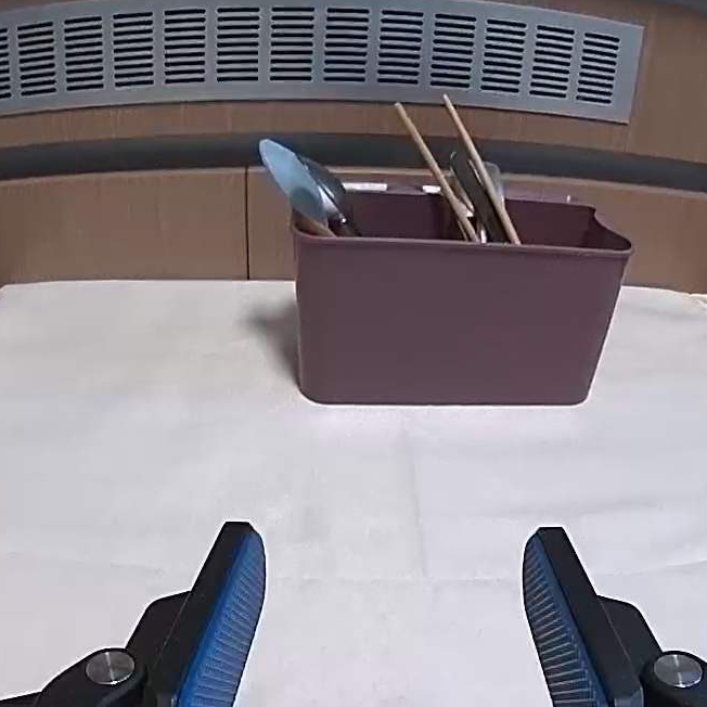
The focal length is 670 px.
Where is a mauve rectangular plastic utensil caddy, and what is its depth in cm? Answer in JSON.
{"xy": [409, 313], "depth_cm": 35.5}
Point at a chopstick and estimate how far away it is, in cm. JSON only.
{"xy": [475, 157], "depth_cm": 38.7}
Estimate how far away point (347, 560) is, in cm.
28.9
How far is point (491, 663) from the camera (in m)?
0.248
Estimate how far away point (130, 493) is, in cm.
30.9
